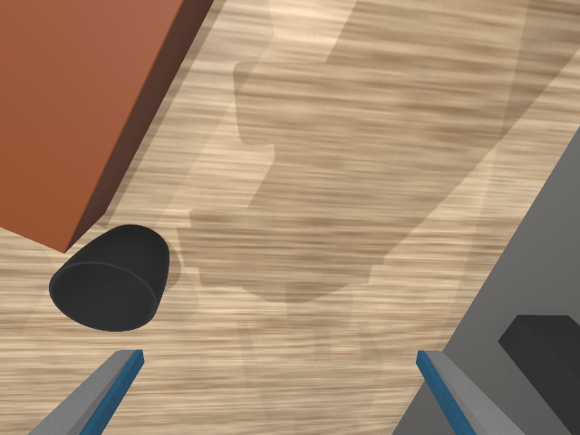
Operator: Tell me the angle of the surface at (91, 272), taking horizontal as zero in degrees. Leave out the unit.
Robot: 80
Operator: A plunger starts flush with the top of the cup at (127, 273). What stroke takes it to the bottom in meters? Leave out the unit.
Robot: 0.05
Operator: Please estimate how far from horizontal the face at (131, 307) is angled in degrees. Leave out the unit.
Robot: 85
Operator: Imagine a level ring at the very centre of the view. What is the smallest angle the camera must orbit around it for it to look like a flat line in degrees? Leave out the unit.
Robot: 59
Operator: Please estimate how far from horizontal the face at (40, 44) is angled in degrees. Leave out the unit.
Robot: 0
